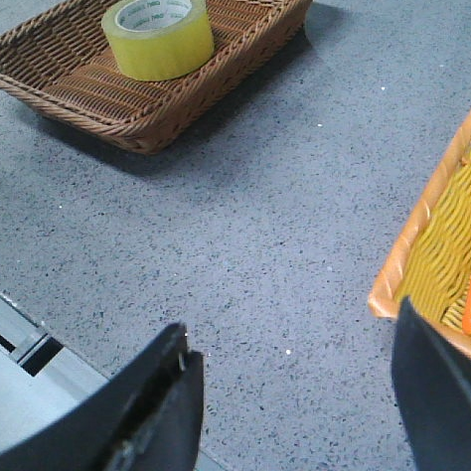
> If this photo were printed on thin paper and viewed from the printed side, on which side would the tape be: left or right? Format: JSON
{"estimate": "left"}
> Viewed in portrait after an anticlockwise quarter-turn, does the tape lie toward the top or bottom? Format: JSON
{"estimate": "bottom"}
